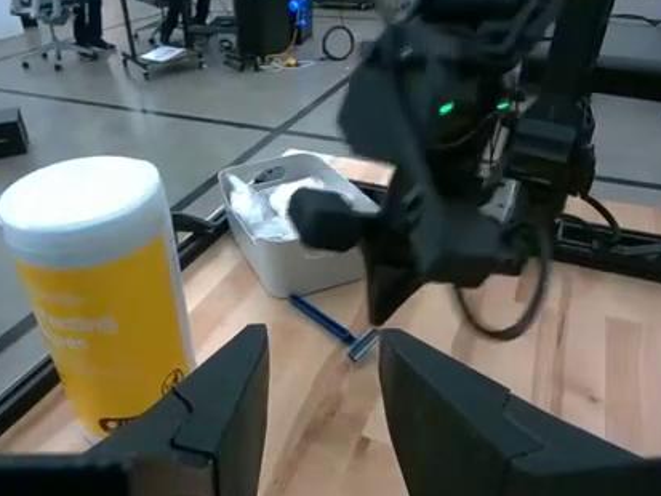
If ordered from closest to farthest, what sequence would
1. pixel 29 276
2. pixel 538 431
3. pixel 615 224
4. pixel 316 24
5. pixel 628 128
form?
pixel 538 431
pixel 29 276
pixel 615 224
pixel 628 128
pixel 316 24

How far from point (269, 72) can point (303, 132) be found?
1.325m

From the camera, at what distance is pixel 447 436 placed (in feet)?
0.244

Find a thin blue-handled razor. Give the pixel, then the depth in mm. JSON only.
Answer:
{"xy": [324, 317], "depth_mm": 532}

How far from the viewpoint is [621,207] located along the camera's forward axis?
0.727m

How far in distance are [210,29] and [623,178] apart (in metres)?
3.514

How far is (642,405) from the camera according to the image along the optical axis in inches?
18.02

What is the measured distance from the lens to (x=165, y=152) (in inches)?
116.61

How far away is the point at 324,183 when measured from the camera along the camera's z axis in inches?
26.03

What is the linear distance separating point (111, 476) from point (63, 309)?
1.069ft

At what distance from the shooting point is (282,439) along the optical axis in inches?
16.40

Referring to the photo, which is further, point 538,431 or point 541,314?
point 541,314

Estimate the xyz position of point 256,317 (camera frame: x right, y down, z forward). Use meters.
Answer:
(-0.079, 0.073, 0.539)

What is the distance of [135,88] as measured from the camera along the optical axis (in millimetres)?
3907

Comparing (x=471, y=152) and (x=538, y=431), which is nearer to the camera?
(x=538, y=431)

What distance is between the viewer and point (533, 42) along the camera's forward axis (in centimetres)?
32.1

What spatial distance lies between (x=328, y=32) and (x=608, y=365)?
4.796 m

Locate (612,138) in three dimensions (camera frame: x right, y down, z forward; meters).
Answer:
(1.562, -0.612, 3.072)
